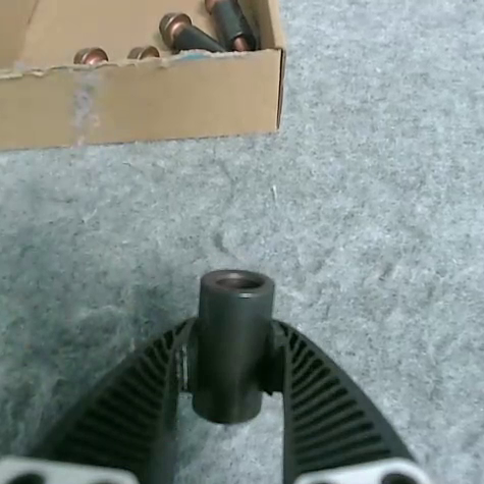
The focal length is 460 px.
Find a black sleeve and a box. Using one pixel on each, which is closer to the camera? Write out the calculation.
Black sleeve: pixel (231, 341), depth: about 11.0 cm
Box: pixel (113, 97), depth: about 21.1 cm
Compare the depths: 11.0 < 21.1
Answer: black sleeve
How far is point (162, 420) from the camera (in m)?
0.09
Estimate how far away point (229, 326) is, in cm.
10.9
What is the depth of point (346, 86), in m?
0.26
